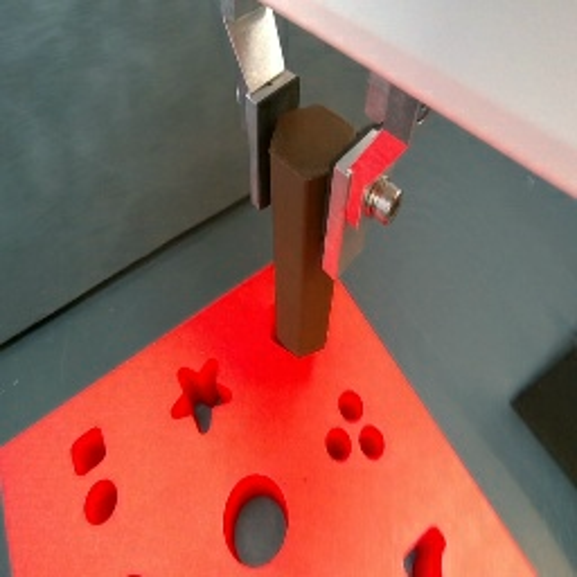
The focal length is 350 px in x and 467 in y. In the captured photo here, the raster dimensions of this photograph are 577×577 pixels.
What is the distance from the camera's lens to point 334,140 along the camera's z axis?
130mm

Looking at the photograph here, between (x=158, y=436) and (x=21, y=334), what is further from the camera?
(x=21, y=334)

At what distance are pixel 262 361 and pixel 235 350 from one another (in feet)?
0.063

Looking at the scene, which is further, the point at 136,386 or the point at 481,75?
the point at 136,386

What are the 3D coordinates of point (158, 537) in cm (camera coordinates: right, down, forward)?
(-6.6, 10.0, 18.9)

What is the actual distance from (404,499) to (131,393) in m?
0.171

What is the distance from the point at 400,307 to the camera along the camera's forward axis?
1.007 feet

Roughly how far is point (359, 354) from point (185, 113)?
8.82 inches

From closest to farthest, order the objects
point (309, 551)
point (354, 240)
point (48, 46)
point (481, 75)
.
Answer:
point (481, 75) → point (354, 240) → point (309, 551) → point (48, 46)

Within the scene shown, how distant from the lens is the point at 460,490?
198 mm

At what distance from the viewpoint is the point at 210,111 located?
1.077ft

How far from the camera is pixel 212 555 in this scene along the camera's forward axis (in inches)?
7.31

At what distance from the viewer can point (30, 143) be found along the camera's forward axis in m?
0.278

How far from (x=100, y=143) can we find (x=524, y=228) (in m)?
0.398

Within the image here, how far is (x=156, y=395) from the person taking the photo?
22.3cm

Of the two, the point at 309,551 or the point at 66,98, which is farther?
the point at 66,98

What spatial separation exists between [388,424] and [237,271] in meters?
0.170

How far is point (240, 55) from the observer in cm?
12.1

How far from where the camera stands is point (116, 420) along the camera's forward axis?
21.6 cm

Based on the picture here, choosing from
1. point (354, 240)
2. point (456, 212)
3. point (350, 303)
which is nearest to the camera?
point (354, 240)

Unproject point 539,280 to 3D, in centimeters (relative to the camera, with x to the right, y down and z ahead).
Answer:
(23.5, -0.7, 31.8)

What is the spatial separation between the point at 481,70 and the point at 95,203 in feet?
1.019

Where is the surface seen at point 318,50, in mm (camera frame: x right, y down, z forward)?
(37, -181, 352)
